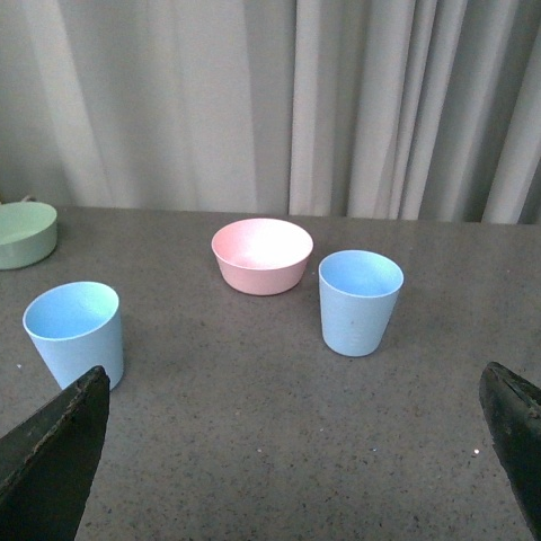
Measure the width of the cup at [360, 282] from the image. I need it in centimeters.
Roughly 6.7cm.

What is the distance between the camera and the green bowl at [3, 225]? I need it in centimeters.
63.9cm.

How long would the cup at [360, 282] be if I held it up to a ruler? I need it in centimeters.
Somewhere around 10.3cm.

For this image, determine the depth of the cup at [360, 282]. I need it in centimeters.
Estimated at 46.0cm.

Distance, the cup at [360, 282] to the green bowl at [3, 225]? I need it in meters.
About 0.507m, straight-line.

